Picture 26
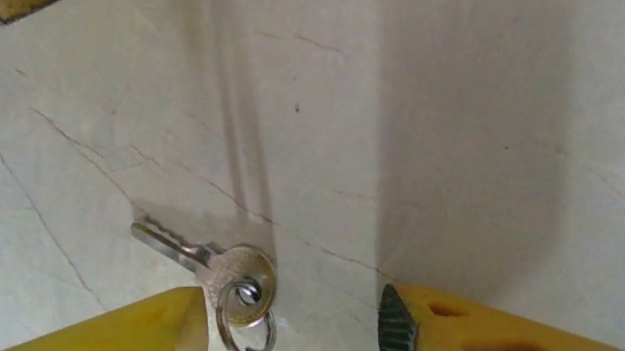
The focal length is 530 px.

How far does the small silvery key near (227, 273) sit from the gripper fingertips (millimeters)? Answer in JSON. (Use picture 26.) {"estimate_mm": 19}
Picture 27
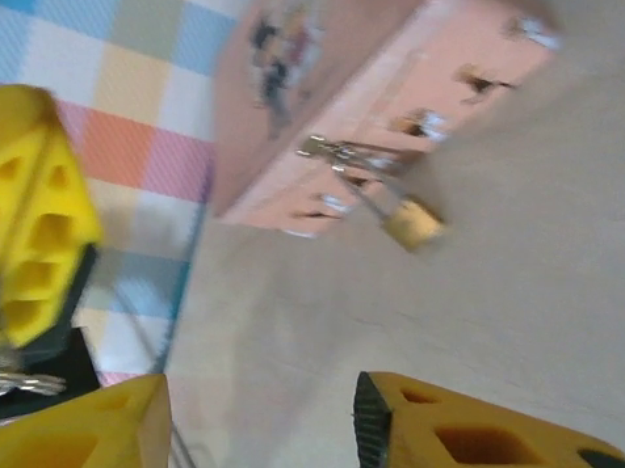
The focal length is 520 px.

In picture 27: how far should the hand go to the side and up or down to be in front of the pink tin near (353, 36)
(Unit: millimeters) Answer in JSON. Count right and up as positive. {"right_mm": 51, "up_mm": 33}
